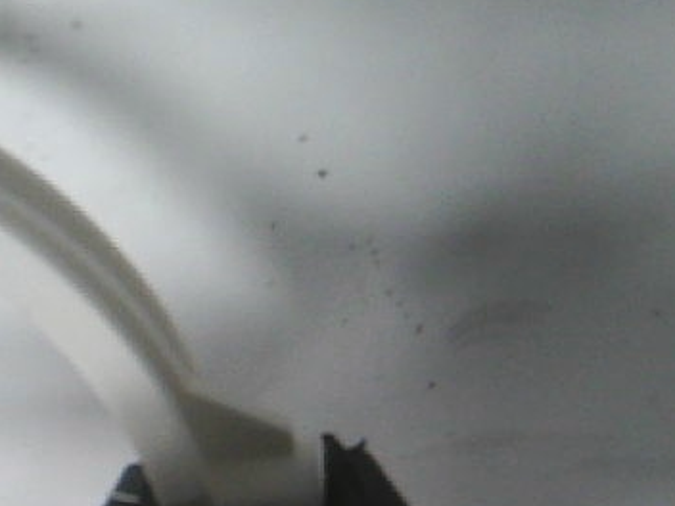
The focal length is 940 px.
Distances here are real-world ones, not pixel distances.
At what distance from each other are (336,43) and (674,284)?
64 mm

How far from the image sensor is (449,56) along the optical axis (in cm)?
13.8

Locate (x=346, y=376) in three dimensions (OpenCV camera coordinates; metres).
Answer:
(0.001, 0.020, 0.154)

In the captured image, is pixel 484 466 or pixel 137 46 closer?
pixel 137 46

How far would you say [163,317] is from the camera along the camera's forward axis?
4.51 inches

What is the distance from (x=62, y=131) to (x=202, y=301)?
0.034m

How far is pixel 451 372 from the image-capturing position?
0.508 ft

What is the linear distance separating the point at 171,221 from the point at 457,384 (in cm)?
5.3

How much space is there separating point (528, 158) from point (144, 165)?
0.057 meters

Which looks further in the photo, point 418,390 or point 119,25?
point 418,390

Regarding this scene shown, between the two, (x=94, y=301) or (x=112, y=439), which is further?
(x=112, y=439)

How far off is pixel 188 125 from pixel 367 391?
2.05 inches

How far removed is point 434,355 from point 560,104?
43 mm

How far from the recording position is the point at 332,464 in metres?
0.109

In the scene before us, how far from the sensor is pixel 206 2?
0.133 m

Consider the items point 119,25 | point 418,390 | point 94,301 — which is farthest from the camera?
point 418,390

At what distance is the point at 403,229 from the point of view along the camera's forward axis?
0.146 m

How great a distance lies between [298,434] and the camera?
0.513 ft

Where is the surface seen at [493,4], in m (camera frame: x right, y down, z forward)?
(0.022, -0.035, 0.137)

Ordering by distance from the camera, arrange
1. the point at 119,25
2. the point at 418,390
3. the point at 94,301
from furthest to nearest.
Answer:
1. the point at 418,390
2. the point at 119,25
3. the point at 94,301

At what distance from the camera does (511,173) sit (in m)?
0.145

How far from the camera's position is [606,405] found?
159 millimetres

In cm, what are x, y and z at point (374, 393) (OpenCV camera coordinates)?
(0.6, 2.3, 15.5)
